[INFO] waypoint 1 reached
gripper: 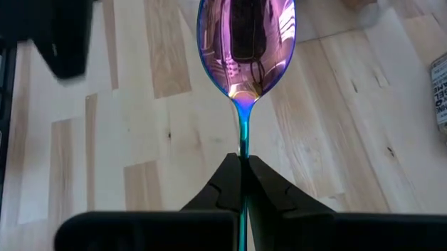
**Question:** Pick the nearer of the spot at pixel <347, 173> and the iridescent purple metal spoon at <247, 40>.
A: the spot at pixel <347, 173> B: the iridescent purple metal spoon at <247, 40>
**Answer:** B

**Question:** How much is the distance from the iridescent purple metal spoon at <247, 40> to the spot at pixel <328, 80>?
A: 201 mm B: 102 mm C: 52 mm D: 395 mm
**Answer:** A

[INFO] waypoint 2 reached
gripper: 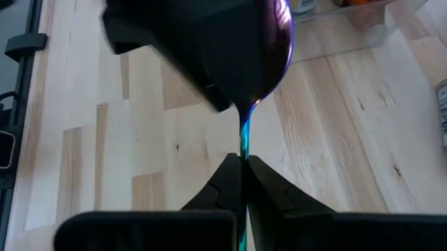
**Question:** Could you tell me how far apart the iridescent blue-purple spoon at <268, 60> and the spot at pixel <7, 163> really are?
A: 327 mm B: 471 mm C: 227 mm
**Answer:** A

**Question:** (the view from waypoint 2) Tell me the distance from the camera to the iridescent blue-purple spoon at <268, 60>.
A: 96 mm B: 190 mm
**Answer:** A

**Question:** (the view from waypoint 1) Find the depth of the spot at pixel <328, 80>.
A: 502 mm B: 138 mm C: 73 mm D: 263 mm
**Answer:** D

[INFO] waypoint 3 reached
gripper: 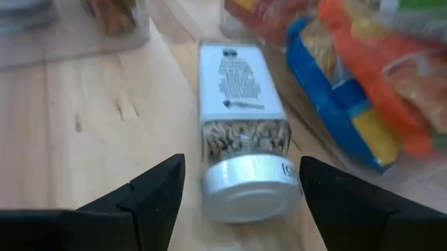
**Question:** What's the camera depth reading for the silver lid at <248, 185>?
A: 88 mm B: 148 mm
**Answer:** A

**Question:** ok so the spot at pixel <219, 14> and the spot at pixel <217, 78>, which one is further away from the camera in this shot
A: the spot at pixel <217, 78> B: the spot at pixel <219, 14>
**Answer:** B

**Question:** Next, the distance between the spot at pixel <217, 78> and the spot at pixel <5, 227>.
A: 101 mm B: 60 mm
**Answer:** A

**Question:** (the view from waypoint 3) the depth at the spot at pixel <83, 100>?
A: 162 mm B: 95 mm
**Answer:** A

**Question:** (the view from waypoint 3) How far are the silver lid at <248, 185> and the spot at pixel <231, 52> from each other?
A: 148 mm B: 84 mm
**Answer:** B

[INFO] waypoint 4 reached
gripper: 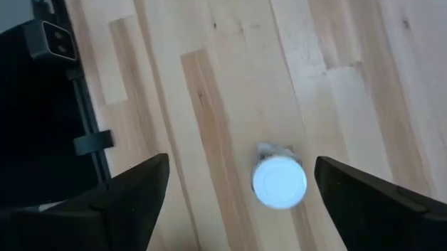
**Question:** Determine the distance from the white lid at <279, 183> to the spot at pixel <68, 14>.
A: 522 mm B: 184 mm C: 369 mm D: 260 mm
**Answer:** C

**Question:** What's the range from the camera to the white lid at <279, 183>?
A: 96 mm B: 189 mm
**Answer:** B

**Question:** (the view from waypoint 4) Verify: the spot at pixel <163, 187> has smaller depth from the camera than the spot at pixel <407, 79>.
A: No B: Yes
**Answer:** B

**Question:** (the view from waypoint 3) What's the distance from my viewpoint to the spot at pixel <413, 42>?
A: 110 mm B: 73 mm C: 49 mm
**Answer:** A

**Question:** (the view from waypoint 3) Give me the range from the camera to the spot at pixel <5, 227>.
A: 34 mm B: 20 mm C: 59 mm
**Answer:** A

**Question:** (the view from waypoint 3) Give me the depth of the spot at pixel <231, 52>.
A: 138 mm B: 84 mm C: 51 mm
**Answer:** A

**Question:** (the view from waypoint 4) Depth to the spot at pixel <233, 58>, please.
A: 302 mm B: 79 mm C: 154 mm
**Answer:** A

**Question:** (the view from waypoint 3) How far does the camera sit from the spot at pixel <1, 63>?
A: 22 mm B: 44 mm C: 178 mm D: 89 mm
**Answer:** C

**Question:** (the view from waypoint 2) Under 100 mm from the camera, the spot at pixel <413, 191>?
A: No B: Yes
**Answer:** A

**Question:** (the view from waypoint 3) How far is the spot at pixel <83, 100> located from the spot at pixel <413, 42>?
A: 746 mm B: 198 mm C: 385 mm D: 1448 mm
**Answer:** B

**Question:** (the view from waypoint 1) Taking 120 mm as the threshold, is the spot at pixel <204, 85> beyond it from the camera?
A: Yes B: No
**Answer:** A

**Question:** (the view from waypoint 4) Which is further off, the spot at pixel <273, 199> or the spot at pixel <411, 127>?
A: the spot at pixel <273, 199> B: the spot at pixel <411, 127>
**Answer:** B

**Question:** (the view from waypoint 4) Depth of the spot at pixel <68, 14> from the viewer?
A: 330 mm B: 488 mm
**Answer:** A

